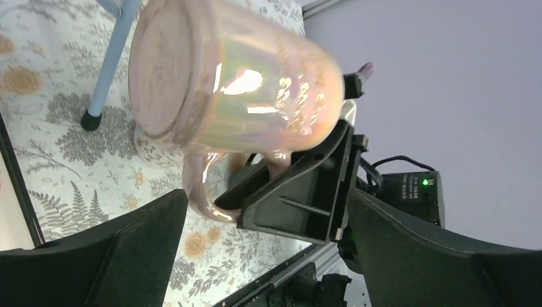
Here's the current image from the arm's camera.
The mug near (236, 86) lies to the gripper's left.
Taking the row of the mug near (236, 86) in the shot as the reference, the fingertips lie below it.
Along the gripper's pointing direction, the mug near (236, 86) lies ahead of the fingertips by 2.3 cm.
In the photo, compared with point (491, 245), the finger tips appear higher.
